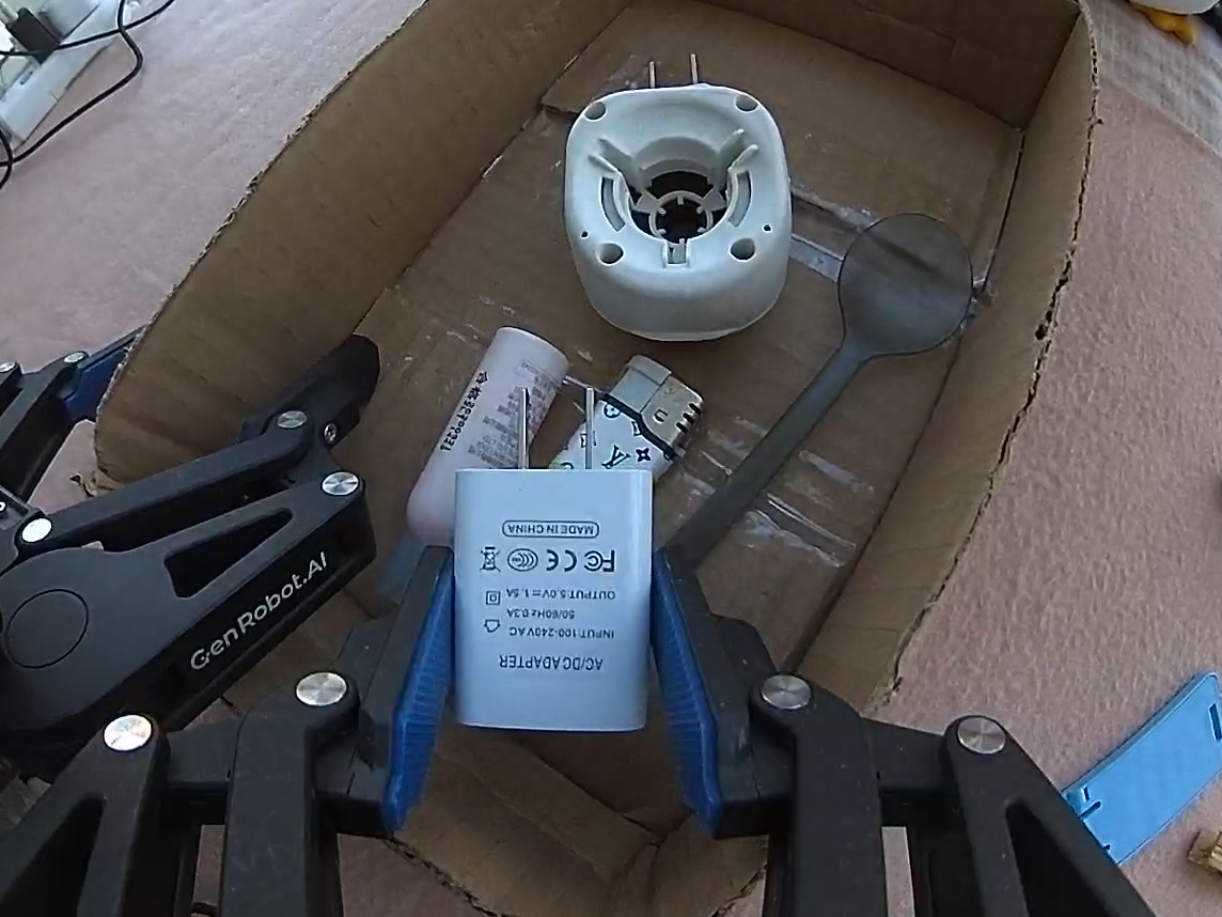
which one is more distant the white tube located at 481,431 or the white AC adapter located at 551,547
white tube
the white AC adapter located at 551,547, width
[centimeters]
3.2
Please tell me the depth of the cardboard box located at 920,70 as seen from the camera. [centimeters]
18.2
